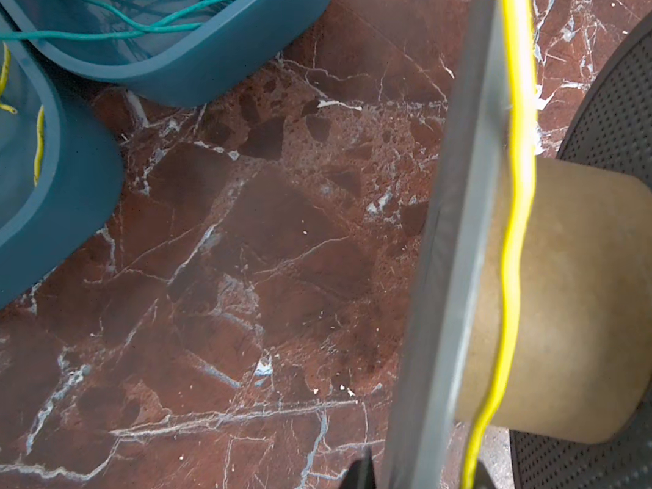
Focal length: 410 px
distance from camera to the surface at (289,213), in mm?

The range from the camera to the surface at (289,213) is 260 millimetres.

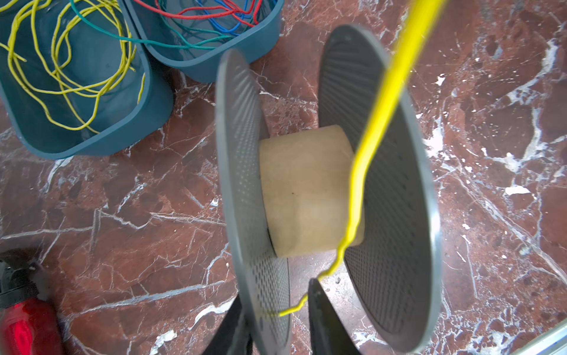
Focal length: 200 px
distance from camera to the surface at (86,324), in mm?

The range from the camera to the surface at (86,324) is 277 millimetres.

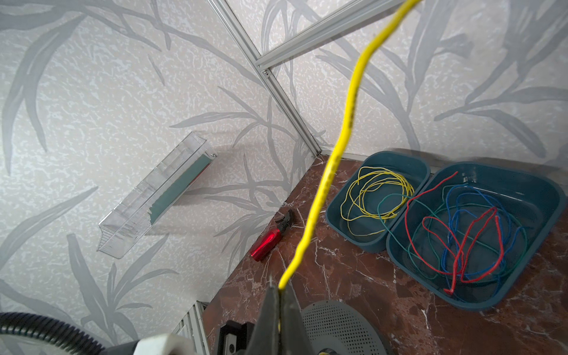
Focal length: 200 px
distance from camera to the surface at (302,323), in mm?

The range from the camera to the surface at (302,323) is 69 millimetres.

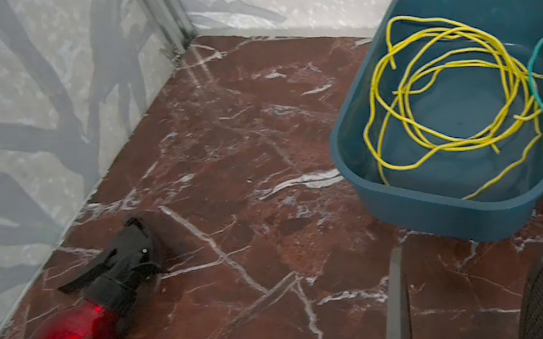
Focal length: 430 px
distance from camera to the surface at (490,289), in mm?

The range from the camera to the surface at (490,289) is 273 millimetres.

